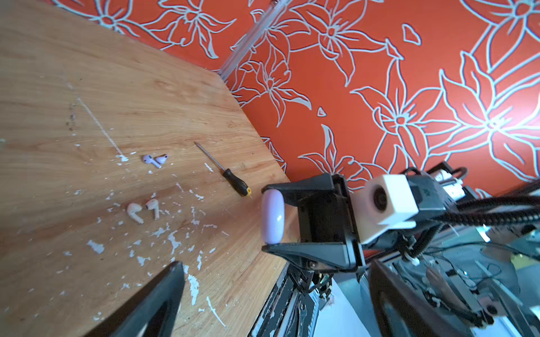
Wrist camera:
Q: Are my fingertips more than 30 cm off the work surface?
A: no
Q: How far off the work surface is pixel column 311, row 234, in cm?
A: 20.3
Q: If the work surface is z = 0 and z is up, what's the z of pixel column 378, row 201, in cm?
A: 29.1
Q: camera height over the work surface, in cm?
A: 30.9
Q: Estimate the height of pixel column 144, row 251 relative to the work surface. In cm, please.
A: 0.0
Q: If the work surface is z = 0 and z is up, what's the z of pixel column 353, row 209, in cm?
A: 26.0
